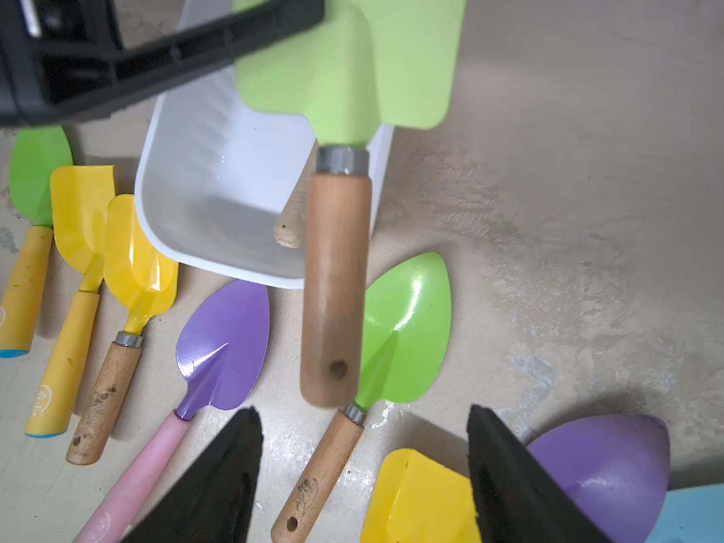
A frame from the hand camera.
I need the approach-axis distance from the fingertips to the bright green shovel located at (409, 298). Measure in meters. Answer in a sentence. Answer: Looking down the gripper's axis, the fingertips are behind the bright green shovel located at (409, 298) by 0.140m.
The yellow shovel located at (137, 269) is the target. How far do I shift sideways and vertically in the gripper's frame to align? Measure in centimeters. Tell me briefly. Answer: Go 18.5cm left and 5.7cm down.
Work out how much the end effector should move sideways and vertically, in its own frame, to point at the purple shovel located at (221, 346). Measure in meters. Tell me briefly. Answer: Move 0.112m left and 0.104m down.
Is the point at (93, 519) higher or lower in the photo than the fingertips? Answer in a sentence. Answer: In the photo, the point at (93, 519) appears lower than the fingertips.
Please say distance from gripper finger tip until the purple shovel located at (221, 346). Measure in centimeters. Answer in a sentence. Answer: The distance separating the purple shovel located at (221, 346) from the fingertips is 20.9cm.
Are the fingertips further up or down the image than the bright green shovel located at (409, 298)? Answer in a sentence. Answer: In the image, the fingertips appear further down.
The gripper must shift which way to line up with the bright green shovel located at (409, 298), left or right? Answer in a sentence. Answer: In the photo, the bright green shovel located at (409, 298) is found to the right of the gripper.
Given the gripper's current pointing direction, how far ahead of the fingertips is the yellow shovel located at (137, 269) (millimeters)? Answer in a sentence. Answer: The forward distance from the fingertips along the tool axis to the yellow shovel located at (137, 269) is 174mm.
